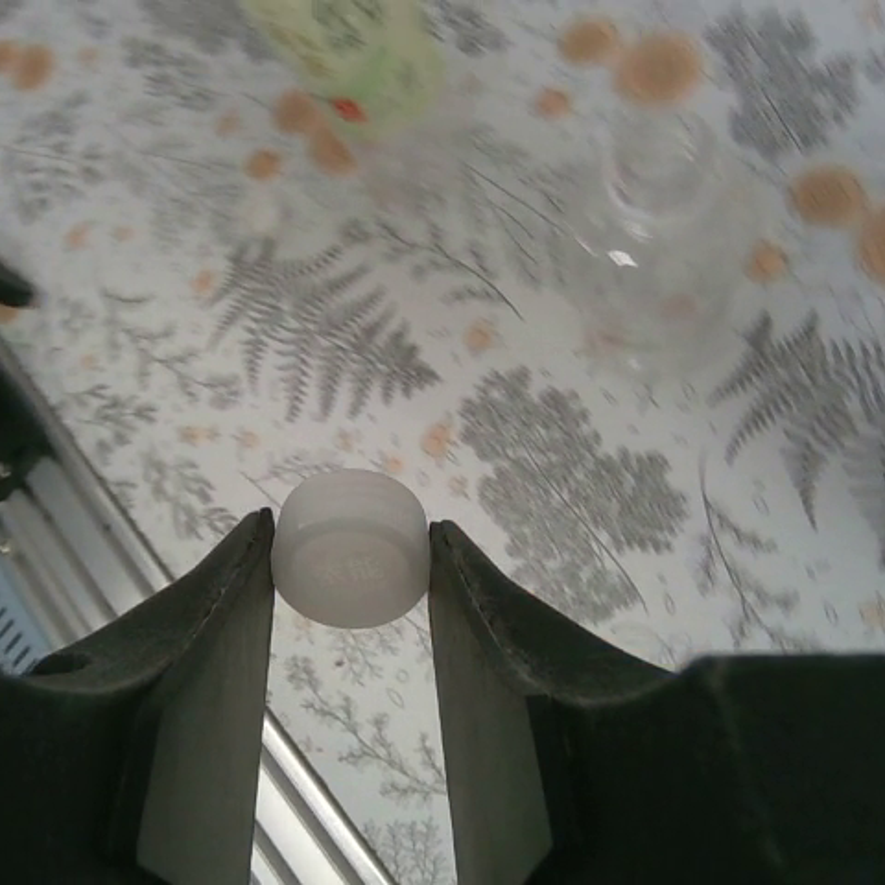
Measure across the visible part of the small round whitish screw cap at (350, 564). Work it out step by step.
Physical size ≈ 3.1 cm
Opposite edges: (350, 469), (350, 629)
Apparent size = 629 − 469 = 160 px
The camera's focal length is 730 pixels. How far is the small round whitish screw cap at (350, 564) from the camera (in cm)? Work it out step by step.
Depth = focal length × physical size / apparent size = 730 × 3.1 / 160 = 14.1 cm
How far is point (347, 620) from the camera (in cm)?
14.2
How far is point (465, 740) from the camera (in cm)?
9.6
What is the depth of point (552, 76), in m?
0.389
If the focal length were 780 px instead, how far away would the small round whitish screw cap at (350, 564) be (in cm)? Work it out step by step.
Depth = focal length × physical size / apparent size = 780 × 3.1 / 160 = 15.1 cm
